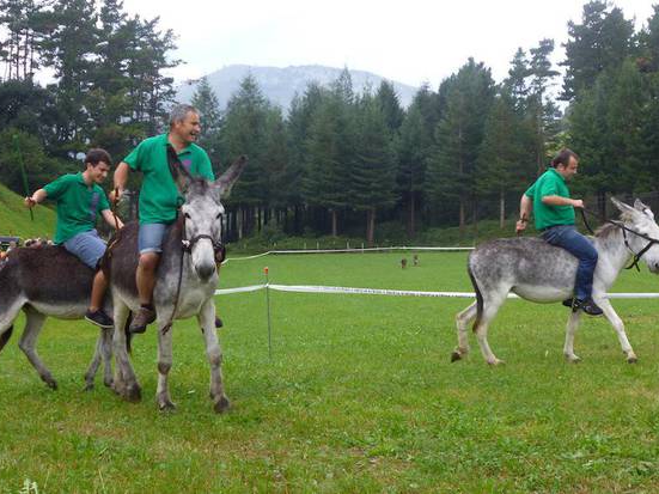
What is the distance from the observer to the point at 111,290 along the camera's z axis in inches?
312

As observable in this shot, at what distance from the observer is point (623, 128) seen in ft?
219

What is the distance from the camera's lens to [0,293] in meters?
8.45

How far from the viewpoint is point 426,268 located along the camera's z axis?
4454cm

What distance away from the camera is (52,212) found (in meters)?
61.7

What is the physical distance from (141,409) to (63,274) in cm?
213

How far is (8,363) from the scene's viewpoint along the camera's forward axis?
1167 centimetres

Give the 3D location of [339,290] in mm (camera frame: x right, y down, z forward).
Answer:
(154, 694, 11212)

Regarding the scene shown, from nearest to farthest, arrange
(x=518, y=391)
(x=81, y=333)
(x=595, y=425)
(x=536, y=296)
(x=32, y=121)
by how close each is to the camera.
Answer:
(x=595, y=425) < (x=518, y=391) < (x=536, y=296) < (x=81, y=333) < (x=32, y=121)

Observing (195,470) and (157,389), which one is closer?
(195,470)

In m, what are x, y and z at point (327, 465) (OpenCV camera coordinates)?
(-0.02, 1.64, 5.21)

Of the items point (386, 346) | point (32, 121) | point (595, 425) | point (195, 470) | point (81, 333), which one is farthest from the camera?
point (32, 121)

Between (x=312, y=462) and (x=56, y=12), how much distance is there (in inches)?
3063

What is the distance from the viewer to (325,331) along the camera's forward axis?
1645 cm

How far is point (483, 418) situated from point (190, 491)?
300 cm

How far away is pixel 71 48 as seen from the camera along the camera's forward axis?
72.9m

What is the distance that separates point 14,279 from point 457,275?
29970mm

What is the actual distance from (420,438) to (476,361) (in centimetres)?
442

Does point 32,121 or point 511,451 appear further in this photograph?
point 32,121

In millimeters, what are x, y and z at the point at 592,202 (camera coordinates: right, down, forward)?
(26262, -4415, 69682)

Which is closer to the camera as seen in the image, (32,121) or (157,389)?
(157,389)

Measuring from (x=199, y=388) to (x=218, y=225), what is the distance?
2724 mm

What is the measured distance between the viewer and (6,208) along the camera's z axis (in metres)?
54.0
